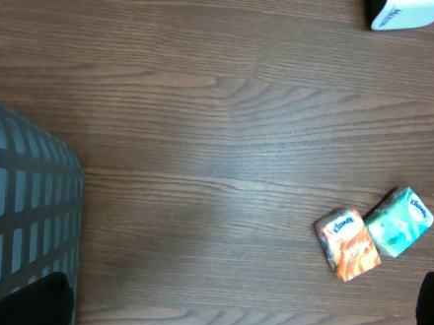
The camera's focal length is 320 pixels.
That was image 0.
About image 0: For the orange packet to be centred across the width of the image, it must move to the left.
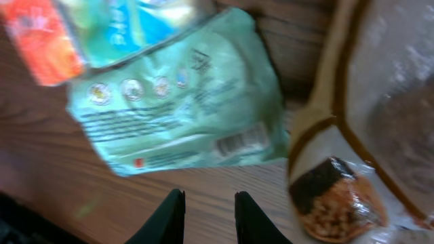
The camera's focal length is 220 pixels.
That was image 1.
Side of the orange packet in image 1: left.
